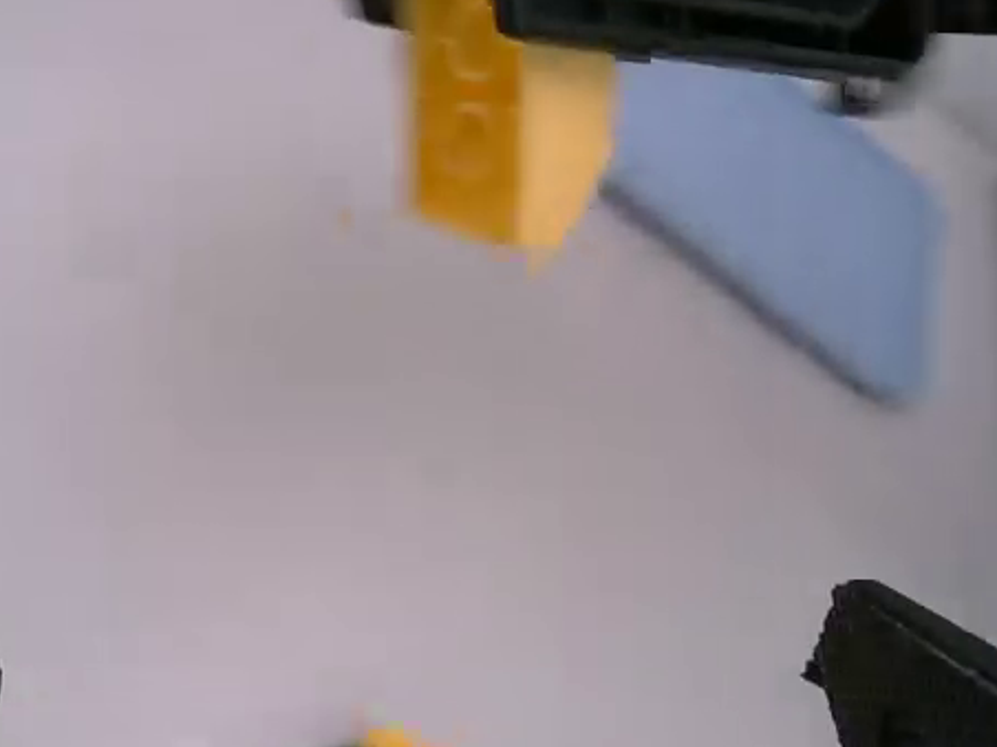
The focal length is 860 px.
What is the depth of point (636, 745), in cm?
30.9
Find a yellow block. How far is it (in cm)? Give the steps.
Location: (486, 117)
Edge pixels: (408, 99), (615, 83)
Size in the image = √((615 - 408)² + (99 - 83)²) = 208 px
Physical size ≈ 3.7 cm
Distance = focal length · physical size / size in the image = 860 · 3.7 / 208 = 15.3 cm
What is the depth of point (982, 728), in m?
0.069
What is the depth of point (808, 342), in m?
0.490
